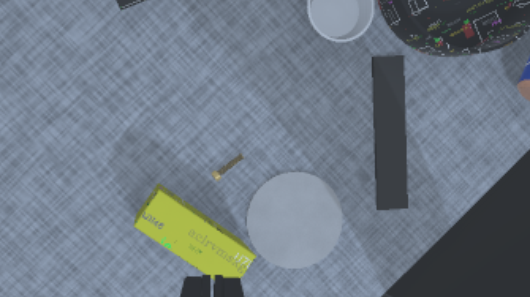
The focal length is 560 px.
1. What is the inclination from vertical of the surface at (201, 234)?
90°.
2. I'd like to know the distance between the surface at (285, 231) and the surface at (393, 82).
16.4 centimeters.
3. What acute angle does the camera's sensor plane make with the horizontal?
11°.
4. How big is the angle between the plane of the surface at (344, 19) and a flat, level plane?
0°.
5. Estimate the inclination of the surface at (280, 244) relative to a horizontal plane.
0°.
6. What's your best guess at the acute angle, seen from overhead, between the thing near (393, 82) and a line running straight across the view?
87°.
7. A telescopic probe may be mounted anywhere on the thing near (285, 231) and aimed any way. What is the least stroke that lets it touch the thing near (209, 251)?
0.6 centimeters.
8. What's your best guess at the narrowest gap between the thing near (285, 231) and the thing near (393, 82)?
3.3 centimeters.
